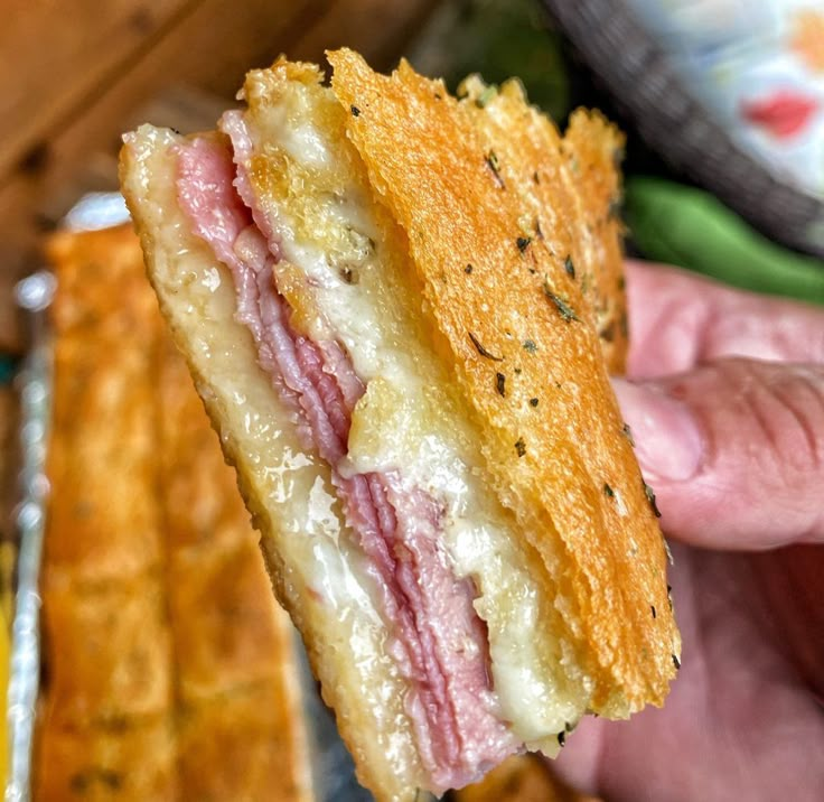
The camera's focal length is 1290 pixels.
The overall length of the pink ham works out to 71 millimeters.
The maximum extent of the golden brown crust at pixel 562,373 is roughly 73 millimeters.
